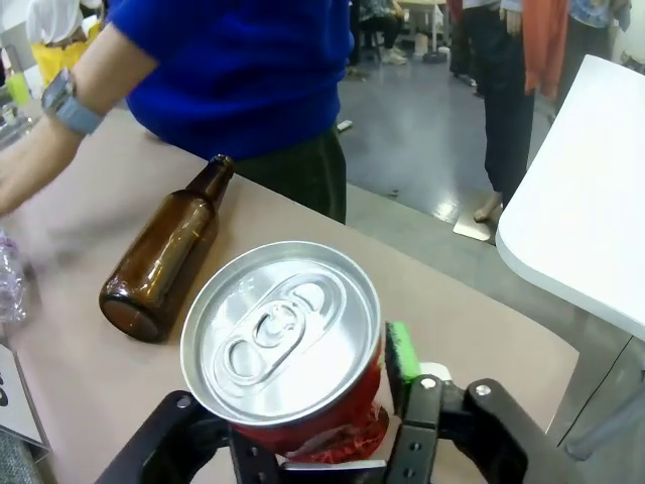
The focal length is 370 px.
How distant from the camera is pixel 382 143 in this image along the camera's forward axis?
2351 mm

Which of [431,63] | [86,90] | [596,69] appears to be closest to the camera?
[86,90]

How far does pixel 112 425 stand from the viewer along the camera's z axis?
0.617ft

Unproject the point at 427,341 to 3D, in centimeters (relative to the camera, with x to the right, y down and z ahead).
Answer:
(6.5, 5.7, 21.6)

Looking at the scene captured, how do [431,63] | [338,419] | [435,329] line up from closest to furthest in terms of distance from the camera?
[338,419] → [435,329] → [431,63]

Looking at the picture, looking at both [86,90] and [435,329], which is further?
[86,90]

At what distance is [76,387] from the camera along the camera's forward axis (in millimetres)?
208

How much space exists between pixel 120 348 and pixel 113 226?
0.553 feet

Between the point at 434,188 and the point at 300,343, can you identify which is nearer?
the point at 300,343

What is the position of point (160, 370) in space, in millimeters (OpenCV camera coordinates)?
(-108, 81, 217)

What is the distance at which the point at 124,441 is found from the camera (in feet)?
0.59

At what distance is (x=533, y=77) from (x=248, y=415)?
139.4 cm

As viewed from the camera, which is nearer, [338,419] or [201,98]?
[338,419]

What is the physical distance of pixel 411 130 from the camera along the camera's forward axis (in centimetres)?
245.8

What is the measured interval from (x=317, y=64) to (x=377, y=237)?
4.051ft

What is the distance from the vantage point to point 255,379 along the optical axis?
0.282ft

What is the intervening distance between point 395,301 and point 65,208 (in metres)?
0.43

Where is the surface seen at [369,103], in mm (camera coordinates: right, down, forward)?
(391, -1234, 2903)

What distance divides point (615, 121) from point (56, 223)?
878 mm

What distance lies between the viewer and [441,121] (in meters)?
2.56

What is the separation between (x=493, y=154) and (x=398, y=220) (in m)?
0.54

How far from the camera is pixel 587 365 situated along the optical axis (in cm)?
99.1

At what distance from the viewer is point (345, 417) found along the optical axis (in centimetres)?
9.1
